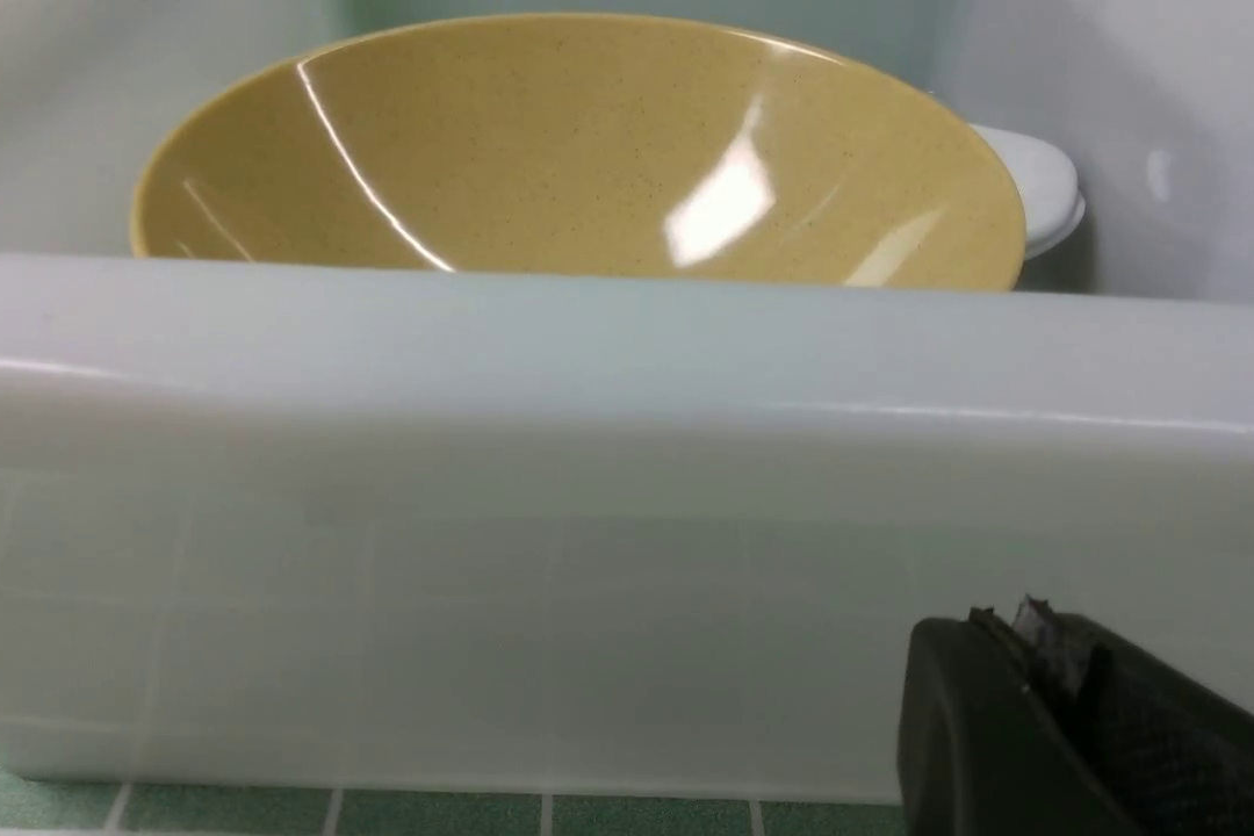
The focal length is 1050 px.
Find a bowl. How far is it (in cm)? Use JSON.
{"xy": [502, 143], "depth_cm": 34.9}
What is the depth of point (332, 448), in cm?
12.4
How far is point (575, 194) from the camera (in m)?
0.352
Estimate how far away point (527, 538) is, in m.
0.160
